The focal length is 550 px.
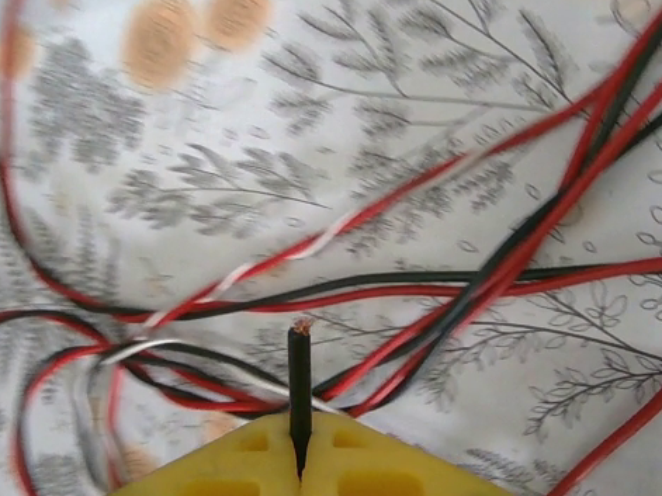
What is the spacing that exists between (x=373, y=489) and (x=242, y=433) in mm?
22

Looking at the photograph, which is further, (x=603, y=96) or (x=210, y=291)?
(x=210, y=291)

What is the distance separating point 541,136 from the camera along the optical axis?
157 millimetres

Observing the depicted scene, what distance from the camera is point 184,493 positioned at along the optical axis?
0.069 m

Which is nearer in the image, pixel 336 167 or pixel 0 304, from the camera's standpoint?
pixel 336 167

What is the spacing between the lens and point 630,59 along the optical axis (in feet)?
0.464

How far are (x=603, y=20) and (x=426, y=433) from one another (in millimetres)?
128

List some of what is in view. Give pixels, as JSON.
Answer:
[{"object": "black cable", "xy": [301, 368]}]

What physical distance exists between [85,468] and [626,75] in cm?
26.1

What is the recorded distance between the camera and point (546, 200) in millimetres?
156

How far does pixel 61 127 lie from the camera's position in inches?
10.09

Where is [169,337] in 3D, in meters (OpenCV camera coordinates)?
(-0.066, 0.036, 0.219)

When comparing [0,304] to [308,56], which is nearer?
[308,56]

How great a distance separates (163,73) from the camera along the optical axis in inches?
8.83

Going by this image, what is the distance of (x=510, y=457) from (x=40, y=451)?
0.740ft

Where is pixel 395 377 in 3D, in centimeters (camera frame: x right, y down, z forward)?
(1.9, 3.9, 16.8)

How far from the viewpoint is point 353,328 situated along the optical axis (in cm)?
18.4

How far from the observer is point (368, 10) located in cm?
18.1
